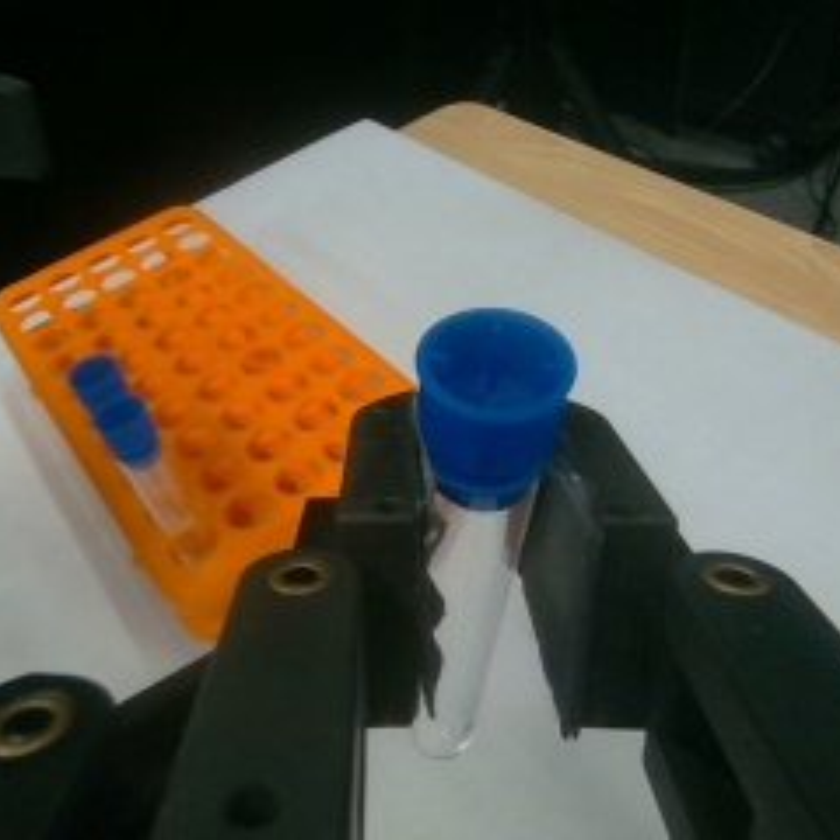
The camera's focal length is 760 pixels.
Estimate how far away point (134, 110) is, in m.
1.03
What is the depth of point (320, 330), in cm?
34.1
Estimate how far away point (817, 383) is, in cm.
34.3
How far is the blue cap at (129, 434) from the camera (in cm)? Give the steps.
Real size ≈ 2.2 cm
Edge pixels: (112, 399), (145, 465)
Size in the image = √((145 - 112)² + (465 - 399)²) = 74 px
Depth = focal length × real size / size in the image = 760 × 2.2 / 74 = 22.6 cm
